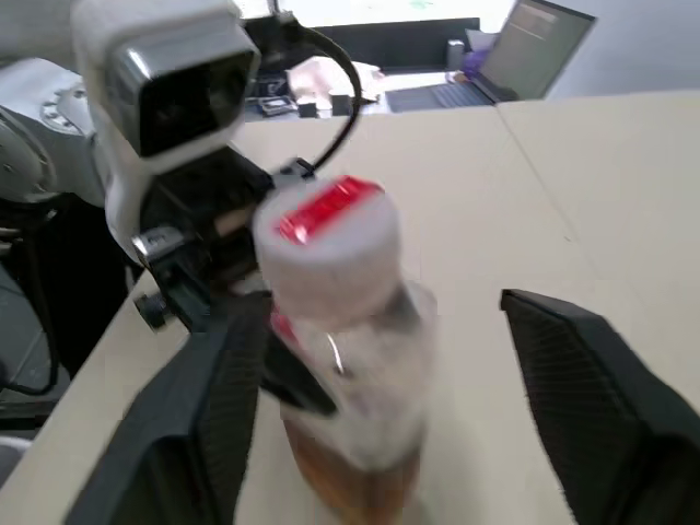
Tell me the width of the cap at (326, 235) in the real world.

3 cm

